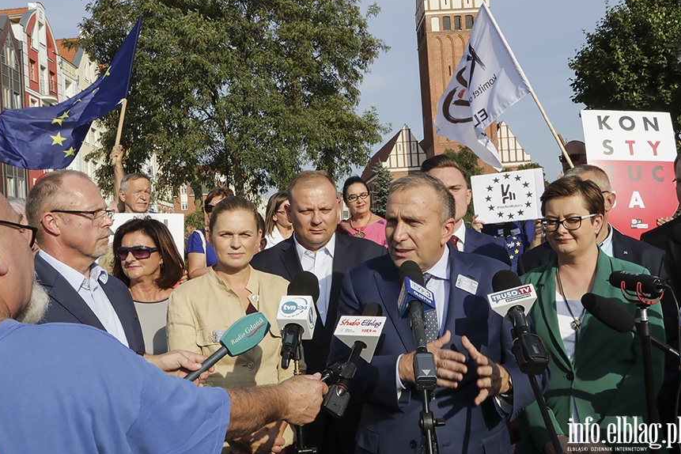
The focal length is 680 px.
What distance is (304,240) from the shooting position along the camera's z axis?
16.8ft

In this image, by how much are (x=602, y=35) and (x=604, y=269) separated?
2693 cm

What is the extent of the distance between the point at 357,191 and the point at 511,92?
227 centimetres

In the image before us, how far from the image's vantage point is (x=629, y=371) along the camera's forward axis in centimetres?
370

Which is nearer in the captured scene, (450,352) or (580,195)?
(450,352)

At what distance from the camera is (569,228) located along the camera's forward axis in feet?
13.2

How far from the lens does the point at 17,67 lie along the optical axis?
46.2m

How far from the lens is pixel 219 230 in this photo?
4504 millimetres

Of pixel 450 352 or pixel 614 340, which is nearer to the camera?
pixel 450 352

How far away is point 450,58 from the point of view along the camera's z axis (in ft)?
258

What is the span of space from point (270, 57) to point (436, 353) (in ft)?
71.1

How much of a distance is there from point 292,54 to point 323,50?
48.8 inches

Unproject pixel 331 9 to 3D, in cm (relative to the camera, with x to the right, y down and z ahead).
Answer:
(-35, -798, 2515)

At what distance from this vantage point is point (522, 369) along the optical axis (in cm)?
258

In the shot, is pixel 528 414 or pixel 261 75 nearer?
pixel 528 414

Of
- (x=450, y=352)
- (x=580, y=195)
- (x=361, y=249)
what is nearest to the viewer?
(x=450, y=352)

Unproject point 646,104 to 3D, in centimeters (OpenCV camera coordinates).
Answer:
(1161, -467, 2603)

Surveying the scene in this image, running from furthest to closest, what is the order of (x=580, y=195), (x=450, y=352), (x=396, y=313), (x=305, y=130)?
(x=305, y=130)
(x=580, y=195)
(x=396, y=313)
(x=450, y=352)

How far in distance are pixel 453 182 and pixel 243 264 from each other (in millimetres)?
2544

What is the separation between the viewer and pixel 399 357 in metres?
3.10

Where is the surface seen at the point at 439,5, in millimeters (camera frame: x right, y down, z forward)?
(11501, -25814, 79689)

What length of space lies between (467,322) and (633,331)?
0.81 meters

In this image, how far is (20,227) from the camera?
72.1 inches
